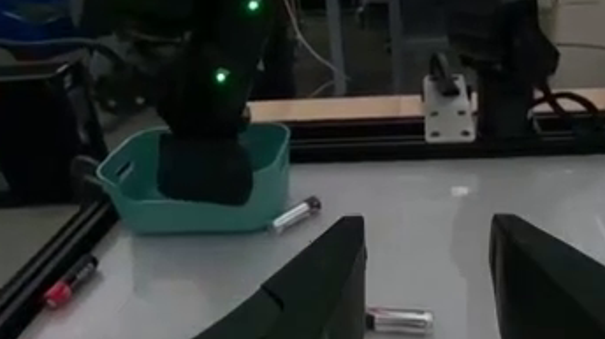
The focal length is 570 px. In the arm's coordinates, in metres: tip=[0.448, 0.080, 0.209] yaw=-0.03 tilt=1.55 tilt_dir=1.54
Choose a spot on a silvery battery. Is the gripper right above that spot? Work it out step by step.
Silvery battery: pixel (396, 322)
Where the gripper would land: below the image
Error right in the image ~ -0.008 m
Error up in the image ~ 0.200 m
Image right, in the arm's axes = (cos(yaw), sin(yaw)) = (cos(-0.03), sin(-0.03)) = (1.000, -0.030)
Image up, in the arm's axes = (-sin(yaw), cos(yaw)) = (0.030, 1.000)
Move = error right * image right + error up * image up = -0.008 * (1.000, -0.030) + 0.200 * (0.030, 1.000) = (-0.002, 0.200) m
Target = tip + move = (0.448, 0.080) + (-0.002, 0.200) = (0.446, 0.280) m
Distance to move = sqrt((-0.002)**2 + 0.200**2) = 0.200 m
Lined up (within 0.02 m)? 0.200 >= 0.02, so no
